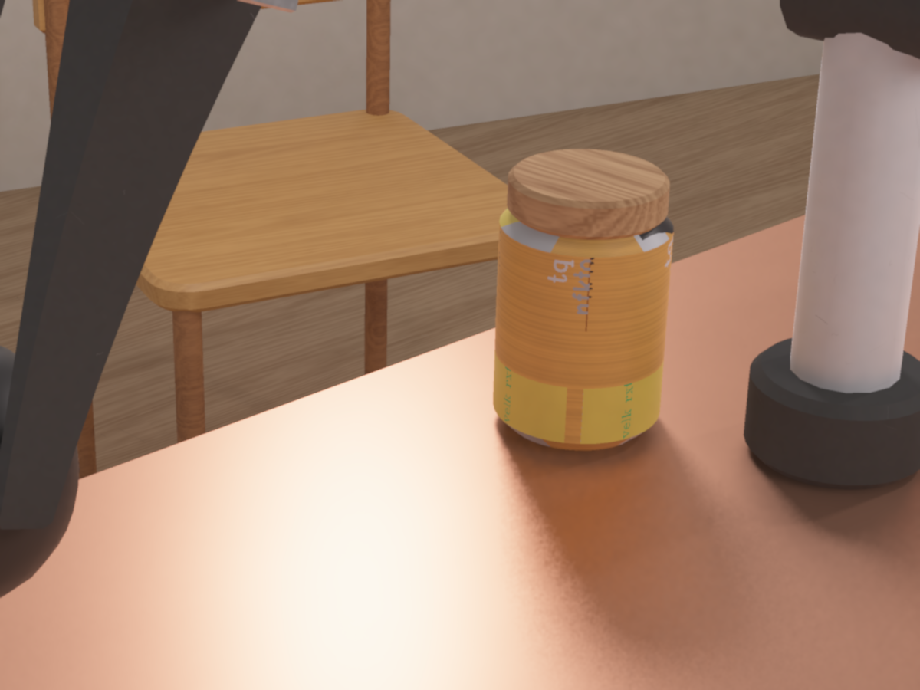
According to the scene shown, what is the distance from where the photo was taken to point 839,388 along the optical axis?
753 mm

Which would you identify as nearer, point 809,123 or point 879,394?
point 879,394

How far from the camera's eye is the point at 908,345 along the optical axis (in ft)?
2.873

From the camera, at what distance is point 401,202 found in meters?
2.125

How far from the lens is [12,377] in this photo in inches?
14.02

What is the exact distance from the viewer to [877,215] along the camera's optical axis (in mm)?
723

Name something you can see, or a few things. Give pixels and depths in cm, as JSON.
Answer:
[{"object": "jar", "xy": [582, 298], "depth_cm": 74.7}]

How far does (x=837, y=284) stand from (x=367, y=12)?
1655 millimetres

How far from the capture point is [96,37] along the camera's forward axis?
337 mm

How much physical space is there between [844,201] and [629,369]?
103mm

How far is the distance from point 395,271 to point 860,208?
4.273 feet

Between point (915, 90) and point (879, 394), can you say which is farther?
point (879, 394)

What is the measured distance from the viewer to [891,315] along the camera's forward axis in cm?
74.3

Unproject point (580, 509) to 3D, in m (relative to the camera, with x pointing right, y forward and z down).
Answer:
(0.044, 0.739, 0.060)

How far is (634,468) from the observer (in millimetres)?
768

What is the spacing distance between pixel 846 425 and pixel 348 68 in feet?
9.628

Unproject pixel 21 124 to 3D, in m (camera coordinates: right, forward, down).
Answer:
(-0.731, 3.366, -0.367)

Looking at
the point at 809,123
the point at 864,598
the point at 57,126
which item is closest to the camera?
the point at 57,126
